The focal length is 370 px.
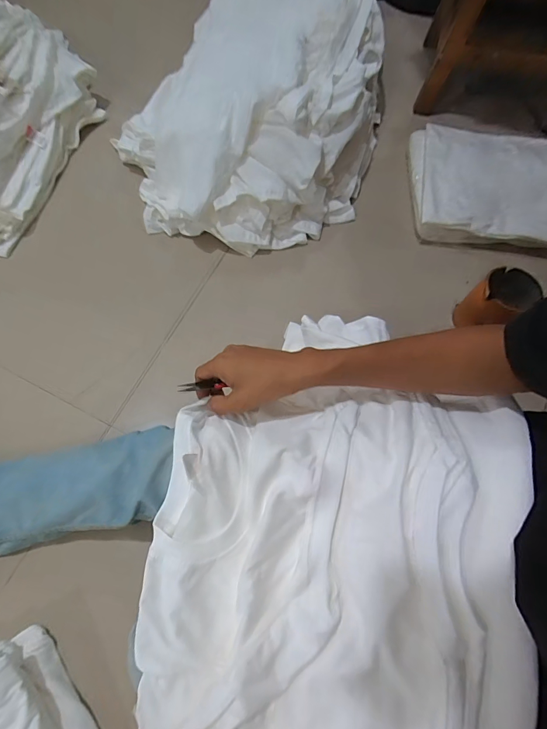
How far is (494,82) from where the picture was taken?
0.972 m

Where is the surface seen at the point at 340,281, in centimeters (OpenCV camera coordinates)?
(12.3, -16.2, 74.9)

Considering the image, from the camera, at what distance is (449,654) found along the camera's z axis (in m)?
0.321

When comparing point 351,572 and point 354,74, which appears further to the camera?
point 354,74

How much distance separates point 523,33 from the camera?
105.2 centimetres

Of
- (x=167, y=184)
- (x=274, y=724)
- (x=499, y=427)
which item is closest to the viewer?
(x=274, y=724)

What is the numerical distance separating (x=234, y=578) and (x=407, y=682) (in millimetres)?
171

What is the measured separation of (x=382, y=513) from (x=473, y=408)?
0.576 feet

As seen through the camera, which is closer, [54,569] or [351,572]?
[351,572]

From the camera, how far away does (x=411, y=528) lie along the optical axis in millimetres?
356

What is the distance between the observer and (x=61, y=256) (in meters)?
0.736

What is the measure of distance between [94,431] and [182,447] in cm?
24.3

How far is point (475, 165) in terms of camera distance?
31.88 inches

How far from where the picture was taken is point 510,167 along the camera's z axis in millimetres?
823

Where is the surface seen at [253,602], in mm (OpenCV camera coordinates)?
(-23, 236, 354)

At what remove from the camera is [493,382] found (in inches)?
15.99

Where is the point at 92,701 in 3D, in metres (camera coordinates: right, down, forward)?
(-0.222, 0.411, 0.407)

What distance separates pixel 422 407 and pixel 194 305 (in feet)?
1.359

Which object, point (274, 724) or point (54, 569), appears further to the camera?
point (54, 569)

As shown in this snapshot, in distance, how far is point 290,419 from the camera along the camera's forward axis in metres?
0.418

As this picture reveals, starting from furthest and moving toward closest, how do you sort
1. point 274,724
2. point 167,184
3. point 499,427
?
point 167,184
point 499,427
point 274,724

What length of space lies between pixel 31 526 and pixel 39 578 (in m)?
0.086

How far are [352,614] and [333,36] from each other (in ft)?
3.212
